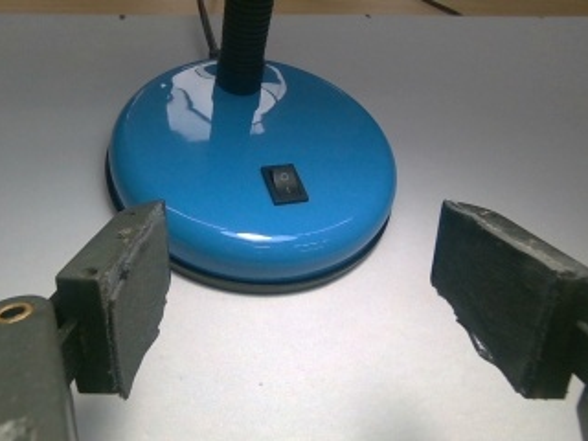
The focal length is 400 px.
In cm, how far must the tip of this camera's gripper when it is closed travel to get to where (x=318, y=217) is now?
5.4

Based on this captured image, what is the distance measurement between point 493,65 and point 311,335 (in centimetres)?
29.0

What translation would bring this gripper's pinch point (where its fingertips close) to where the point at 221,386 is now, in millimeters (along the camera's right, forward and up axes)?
(-26, 25, -56)

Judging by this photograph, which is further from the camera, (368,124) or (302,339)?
(368,124)

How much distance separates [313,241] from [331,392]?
0.184ft

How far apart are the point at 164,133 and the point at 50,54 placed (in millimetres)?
125

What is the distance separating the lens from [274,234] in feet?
0.513

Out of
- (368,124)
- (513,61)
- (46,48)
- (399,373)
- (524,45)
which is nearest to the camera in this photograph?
(399,373)

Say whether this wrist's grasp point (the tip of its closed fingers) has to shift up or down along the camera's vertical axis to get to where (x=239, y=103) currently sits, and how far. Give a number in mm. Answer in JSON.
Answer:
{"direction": "up", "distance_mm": 60}

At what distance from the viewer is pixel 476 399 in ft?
0.510

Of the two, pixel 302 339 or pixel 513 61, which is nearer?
pixel 302 339

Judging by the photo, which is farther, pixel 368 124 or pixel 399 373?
pixel 368 124

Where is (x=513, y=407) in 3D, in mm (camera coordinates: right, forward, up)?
(82, 156, -70)

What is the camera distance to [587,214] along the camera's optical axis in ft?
0.784

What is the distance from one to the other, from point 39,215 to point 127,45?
0.479 feet

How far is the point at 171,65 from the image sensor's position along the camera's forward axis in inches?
9.79

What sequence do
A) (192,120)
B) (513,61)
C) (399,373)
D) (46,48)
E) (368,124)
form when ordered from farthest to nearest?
(513,61), (46,48), (368,124), (192,120), (399,373)

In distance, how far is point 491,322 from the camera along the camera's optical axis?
0.084 m

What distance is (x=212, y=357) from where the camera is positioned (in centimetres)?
14.3

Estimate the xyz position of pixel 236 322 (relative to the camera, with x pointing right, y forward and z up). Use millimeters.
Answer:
(-23, 153, -40)

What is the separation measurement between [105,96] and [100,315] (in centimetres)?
19.3

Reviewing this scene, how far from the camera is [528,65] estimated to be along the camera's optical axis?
13.66 inches

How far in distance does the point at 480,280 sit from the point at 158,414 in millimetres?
106

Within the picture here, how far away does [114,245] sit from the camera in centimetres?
7.2

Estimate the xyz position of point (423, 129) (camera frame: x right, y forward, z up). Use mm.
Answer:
(81, 259, 58)

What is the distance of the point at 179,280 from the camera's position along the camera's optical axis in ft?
0.521

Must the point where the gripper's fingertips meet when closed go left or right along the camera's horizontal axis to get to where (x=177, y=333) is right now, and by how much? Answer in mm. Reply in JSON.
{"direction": "left", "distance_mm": 44}
